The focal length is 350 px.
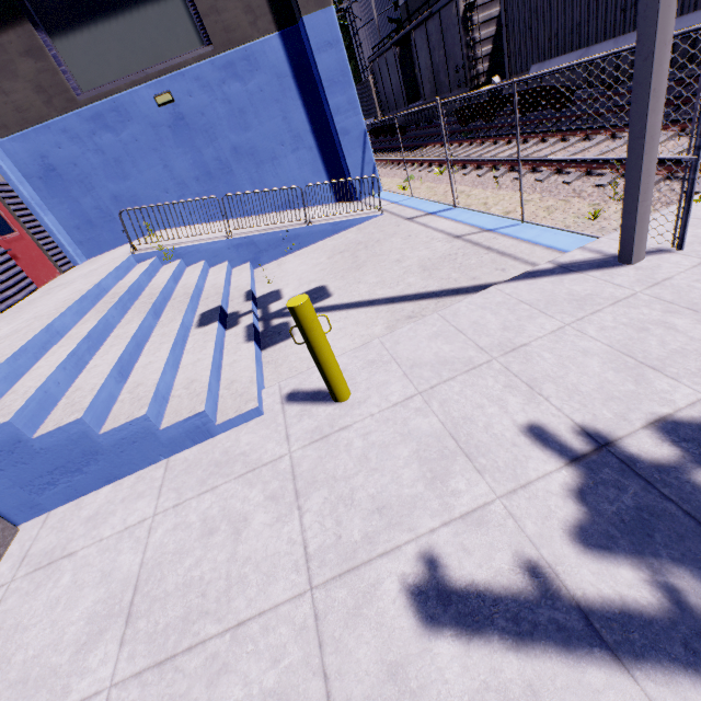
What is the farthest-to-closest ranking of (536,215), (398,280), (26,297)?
(26,297) > (536,215) > (398,280)

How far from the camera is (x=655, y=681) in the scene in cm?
151

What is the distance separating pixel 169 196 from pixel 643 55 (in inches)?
469

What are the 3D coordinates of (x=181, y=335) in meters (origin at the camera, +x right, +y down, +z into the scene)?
(-2.59, -0.23, 5.37)

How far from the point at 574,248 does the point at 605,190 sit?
2265 millimetres

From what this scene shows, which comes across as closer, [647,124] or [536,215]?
[647,124]

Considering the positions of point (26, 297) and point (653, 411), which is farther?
point (26, 297)

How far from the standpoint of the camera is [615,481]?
7.22ft

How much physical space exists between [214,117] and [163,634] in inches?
492

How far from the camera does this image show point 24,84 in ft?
30.3

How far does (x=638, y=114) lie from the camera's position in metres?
3.23

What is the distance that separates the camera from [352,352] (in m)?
4.41

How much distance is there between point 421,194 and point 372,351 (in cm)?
786

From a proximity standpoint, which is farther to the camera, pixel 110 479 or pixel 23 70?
pixel 23 70

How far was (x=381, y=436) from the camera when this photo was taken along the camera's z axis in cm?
313

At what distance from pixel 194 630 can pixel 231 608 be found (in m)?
0.26

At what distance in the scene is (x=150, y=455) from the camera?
151 inches

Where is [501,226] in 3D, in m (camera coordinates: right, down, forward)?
(2.73, -2.25, 6.34)

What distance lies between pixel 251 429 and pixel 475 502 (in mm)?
2410

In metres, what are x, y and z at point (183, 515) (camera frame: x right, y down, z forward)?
(-1.50, 1.48, 3.15)

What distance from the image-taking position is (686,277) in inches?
137

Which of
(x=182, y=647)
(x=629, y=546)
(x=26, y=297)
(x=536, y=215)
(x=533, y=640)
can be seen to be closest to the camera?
(x=533, y=640)

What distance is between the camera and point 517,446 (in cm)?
262
